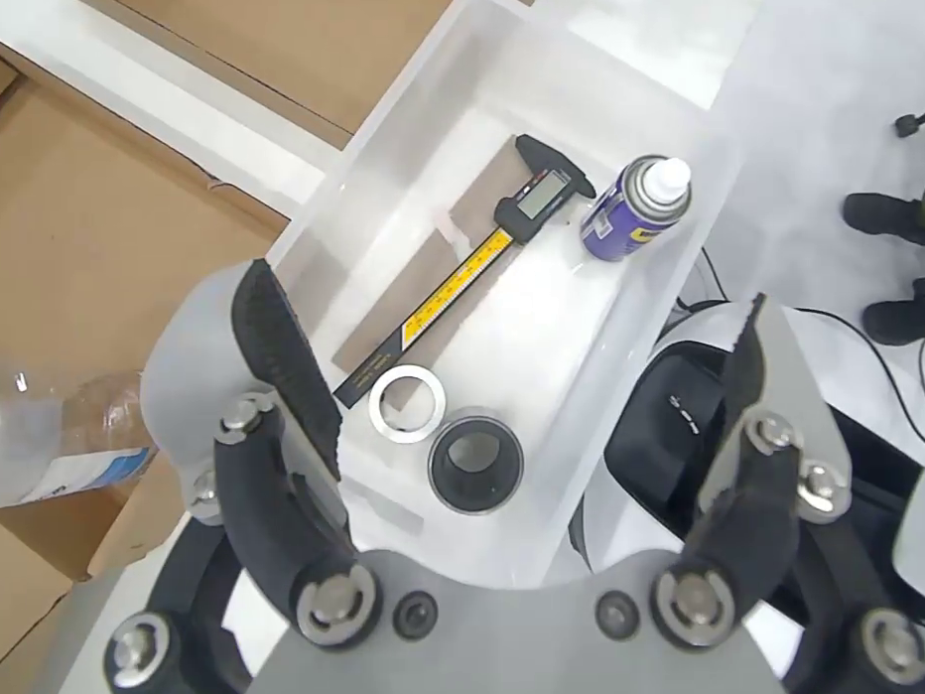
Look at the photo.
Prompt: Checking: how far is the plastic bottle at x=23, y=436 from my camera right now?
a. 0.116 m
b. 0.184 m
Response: b

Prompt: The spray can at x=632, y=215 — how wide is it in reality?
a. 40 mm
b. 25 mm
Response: a

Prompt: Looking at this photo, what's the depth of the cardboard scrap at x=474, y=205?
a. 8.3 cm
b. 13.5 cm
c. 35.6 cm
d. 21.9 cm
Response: c

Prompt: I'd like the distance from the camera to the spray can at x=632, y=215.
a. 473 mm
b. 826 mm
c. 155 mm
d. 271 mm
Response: d

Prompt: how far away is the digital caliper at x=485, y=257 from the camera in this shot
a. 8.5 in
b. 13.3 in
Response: b

